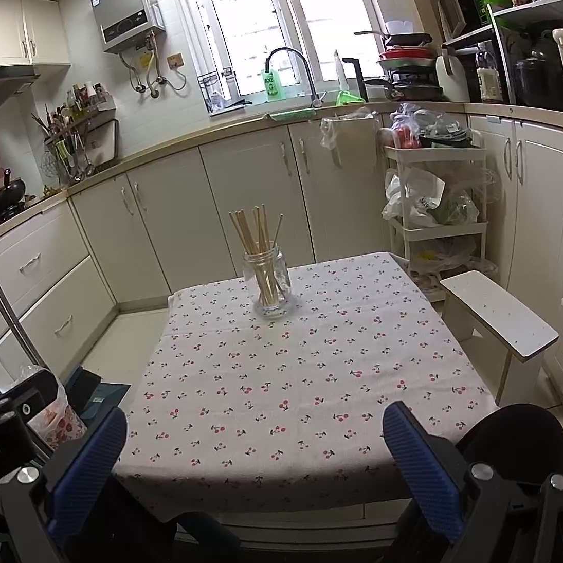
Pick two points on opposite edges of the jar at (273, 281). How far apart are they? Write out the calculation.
Actual span ~ 8.3 cm
Endpoints: (246, 288), (289, 278)
Apparent span = sqrt((289 - 246)**2 + (288 - 278)**2) = 44 px
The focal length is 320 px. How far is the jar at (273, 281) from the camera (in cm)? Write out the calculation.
Distance = focal length * actual span / apparent span = 320 * 8.3 / 44 = 60.4 cm
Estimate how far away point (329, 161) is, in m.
1.100
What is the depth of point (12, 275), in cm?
101.4
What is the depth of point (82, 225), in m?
1.430
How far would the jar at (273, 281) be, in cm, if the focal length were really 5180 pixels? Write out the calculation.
Distance = focal length * actual span / apparent span = 5180 * 8.3 / 44 = 977.1 cm
